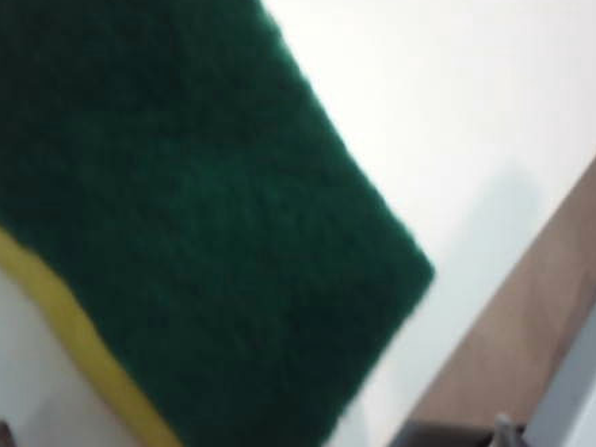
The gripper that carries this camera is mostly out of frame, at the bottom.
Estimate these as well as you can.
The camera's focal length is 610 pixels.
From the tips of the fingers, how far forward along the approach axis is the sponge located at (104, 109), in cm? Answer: approximately 3.2 centimeters
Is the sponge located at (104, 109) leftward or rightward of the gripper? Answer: left
